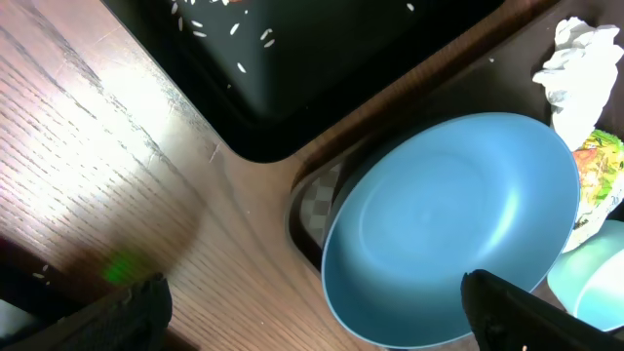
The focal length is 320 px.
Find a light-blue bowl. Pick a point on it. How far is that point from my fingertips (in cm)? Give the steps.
Where the fingertips would meet: at (311, 288), depth ≈ 9.5 cm
Light-blue bowl: at (460, 206), depth ≈ 27.0 cm
Ahead = object depth − fingertip depth = 27.0 − 9.5 = 17.5 cm
Right of the fingertips ≈ 12.6 cm
Down from the fingertips ≈ -0.8 cm
Distance = √(ahead² + right² + down²) = √(17.5² + 12.6² + (-0.8)²) = 21.6 cm
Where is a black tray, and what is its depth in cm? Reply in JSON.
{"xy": [349, 44], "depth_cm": 20.0}
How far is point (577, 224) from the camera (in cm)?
27.4
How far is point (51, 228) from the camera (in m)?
0.211
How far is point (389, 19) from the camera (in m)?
0.199
